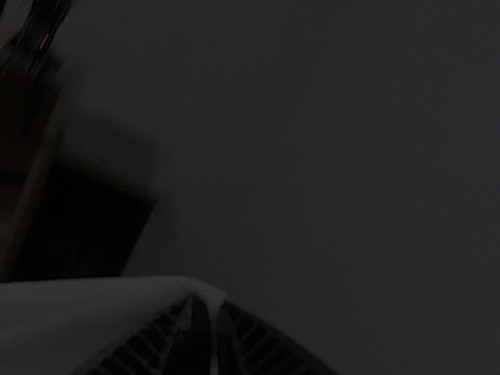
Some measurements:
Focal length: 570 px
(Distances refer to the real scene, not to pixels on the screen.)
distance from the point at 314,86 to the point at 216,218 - 0.46 metres.
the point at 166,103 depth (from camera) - 1.42 metres.
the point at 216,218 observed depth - 1.50 metres.
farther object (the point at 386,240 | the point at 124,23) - The point at 124,23.
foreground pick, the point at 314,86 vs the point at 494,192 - The point at 494,192.
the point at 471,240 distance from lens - 0.61 metres.
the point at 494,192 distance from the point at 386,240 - 0.19 metres.
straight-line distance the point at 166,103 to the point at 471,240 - 0.96 metres.
